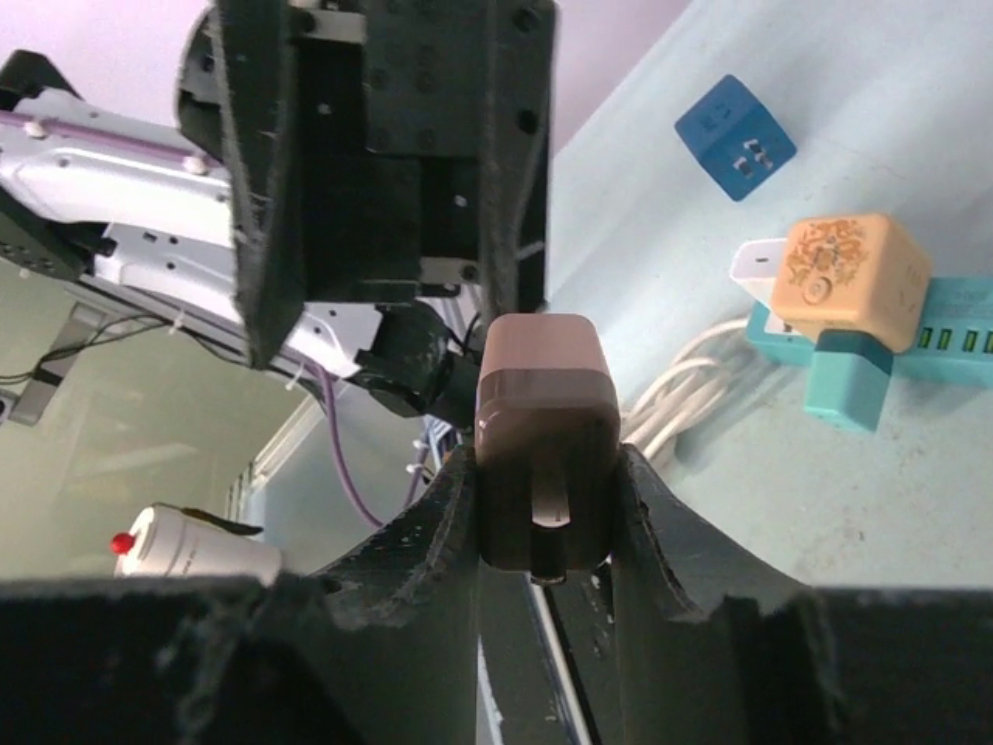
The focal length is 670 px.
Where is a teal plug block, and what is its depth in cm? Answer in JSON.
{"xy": [851, 365], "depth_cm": 32.9}
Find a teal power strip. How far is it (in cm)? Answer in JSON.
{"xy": [989, 317], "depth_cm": 32.9}
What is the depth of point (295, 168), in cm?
19.4
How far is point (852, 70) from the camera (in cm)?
50.4
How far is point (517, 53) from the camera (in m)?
0.202
